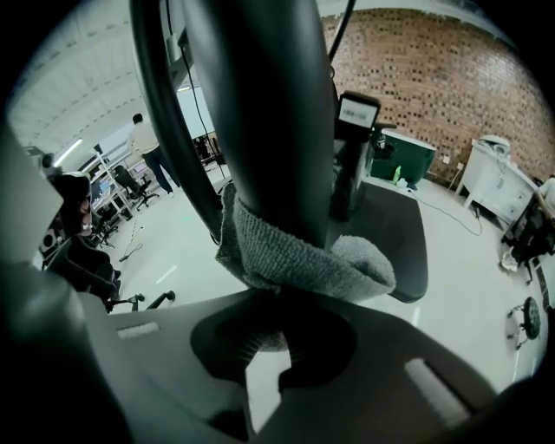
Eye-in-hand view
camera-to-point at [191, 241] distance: 44.8 in
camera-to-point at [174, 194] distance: 88.5 in
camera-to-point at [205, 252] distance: 39.5 in
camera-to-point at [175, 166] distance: 6.6 in
